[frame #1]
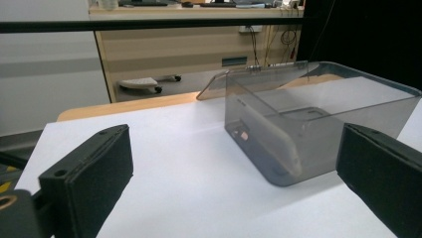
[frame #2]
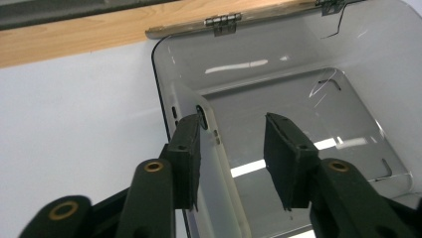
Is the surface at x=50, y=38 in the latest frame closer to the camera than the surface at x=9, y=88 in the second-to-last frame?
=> Yes.
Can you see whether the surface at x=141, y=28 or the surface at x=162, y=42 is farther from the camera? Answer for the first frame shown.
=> surface at x=162, y=42
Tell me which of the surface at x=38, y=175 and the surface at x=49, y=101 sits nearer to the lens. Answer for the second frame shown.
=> surface at x=38, y=175
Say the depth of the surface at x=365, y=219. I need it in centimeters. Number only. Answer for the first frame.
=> 23.1
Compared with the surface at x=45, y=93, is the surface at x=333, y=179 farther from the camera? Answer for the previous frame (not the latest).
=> No.
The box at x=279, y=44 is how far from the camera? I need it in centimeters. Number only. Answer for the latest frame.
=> 22.4
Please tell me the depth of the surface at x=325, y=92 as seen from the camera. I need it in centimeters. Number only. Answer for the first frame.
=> 43.7
